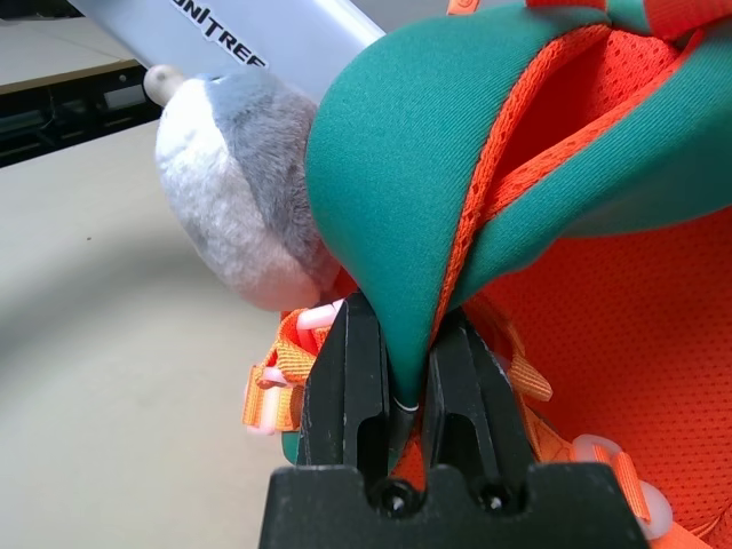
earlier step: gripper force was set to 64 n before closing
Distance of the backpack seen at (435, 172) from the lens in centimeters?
7.7 cm
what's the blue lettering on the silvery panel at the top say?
the lettering there is black, not blue, and it reads unitree.
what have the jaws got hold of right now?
a fold of green fabric with orange edging
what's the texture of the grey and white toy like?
soft and fuzzy, like plush
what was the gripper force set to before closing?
64 n
